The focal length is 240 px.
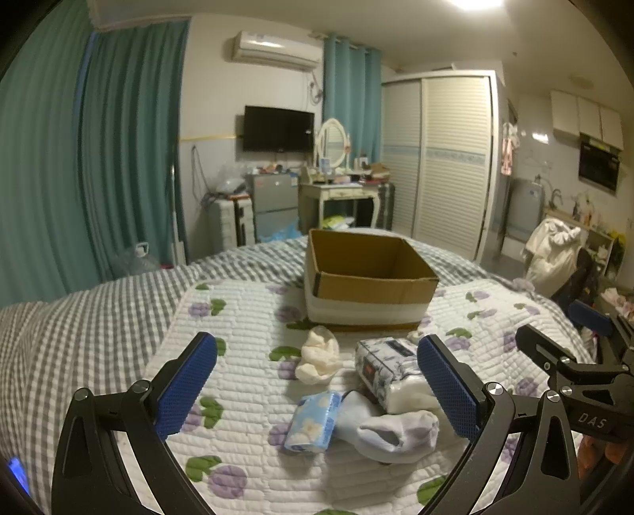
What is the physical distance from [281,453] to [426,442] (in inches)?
6.19

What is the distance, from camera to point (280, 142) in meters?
2.041

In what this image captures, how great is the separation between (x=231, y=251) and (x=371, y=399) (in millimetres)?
509

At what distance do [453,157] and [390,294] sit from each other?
230.8 cm

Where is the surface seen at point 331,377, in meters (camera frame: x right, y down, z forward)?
(0.022, 0.141, 0.286)

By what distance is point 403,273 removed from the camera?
51.0cm

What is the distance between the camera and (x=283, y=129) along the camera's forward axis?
78.80 inches

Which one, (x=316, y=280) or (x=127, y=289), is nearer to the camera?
(x=316, y=280)

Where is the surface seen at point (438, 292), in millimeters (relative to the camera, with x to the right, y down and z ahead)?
(297, 62, 527)

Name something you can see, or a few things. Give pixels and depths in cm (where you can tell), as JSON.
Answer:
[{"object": "open cardboard box", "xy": [369, 281], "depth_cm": 35.5}, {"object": "small blue tissue packet", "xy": [313, 422], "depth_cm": 21.7}, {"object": "grey checked bedspread", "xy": [79, 317]}, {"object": "floral tissue pack", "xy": [394, 367], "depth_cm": 23.8}, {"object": "pale blue sock", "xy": [392, 430], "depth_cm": 17.8}, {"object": "cream sock ball", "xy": [319, 357], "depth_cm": 29.8}]

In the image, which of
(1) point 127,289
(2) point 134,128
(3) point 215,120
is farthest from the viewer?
(3) point 215,120

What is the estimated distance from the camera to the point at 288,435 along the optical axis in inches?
8.73

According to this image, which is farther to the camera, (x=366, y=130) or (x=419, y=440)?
(x=366, y=130)

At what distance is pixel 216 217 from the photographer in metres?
1.729

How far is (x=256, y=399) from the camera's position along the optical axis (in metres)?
0.277

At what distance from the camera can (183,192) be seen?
178.1 cm

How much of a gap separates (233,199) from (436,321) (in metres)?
1.613

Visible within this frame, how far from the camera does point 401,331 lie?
0.415 metres
